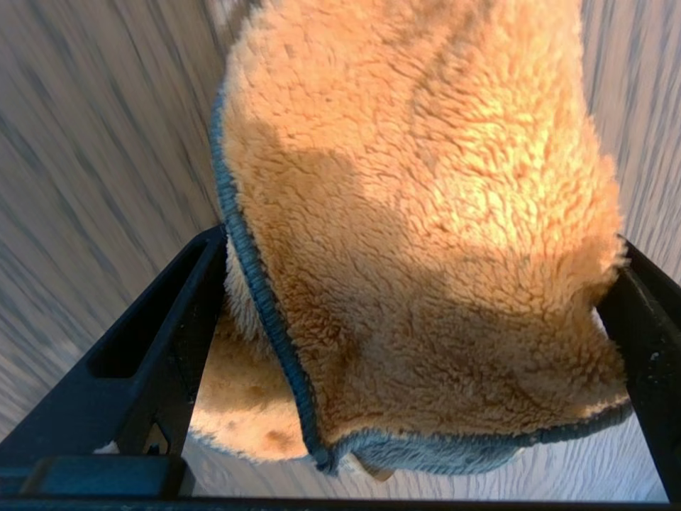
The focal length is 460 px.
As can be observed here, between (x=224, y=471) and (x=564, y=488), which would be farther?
(x=564, y=488)

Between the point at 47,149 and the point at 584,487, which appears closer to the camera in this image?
the point at 47,149

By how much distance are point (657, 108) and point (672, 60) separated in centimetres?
1.3

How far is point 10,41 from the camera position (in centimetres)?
8.5

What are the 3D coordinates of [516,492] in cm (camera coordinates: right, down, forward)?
(11.1, 14.9, 27.8)

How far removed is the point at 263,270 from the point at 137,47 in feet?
0.159

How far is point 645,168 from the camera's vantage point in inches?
5.14

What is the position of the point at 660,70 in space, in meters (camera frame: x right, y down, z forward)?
(0.082, -0.048, 0.111)

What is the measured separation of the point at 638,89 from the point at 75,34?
0.423 ft

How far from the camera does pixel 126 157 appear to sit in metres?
0.101

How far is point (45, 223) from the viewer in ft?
0.357

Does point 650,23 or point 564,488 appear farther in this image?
point 564,488

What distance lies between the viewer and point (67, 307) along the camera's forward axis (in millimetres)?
126

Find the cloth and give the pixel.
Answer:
[426,234]

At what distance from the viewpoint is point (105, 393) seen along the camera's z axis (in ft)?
0.235

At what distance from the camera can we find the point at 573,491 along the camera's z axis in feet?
0.991

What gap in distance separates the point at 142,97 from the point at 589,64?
0.102 meters

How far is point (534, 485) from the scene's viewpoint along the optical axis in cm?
28.2
